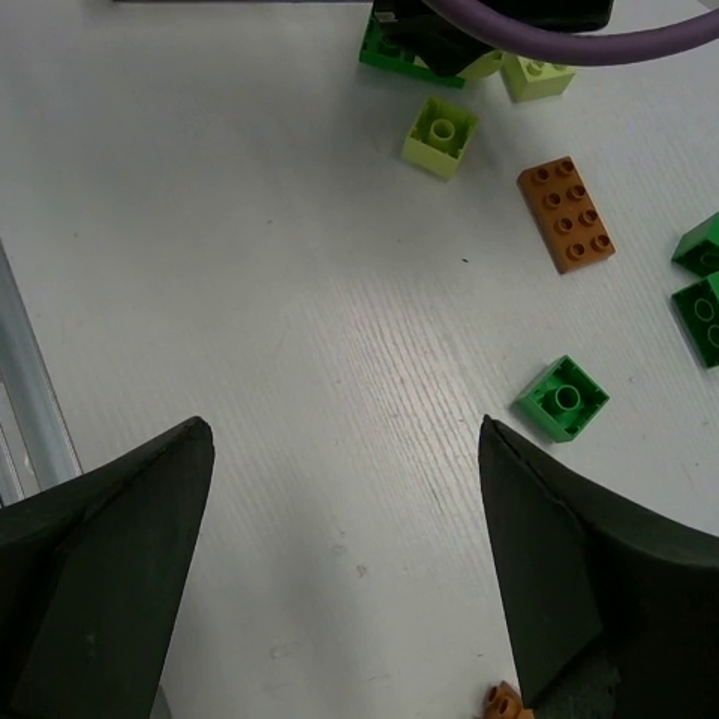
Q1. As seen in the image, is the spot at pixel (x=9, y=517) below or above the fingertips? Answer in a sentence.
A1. In the image, the spot at pixel (x=9, y=517) is below the fingertips.

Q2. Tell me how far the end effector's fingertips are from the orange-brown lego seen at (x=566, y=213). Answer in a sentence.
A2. The distance separating the orange-brown lego seen at (x=566, y=213) from the fingertips is 0.240 meters.

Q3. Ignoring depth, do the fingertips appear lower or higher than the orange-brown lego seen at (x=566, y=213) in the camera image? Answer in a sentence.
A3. The fingertips are lower in the camera image.

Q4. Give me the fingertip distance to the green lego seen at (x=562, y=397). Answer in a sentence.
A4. The Euclidean distance from the gripper fingertips to the green lego seen at (x=562, y=397) is 0.189 meters.

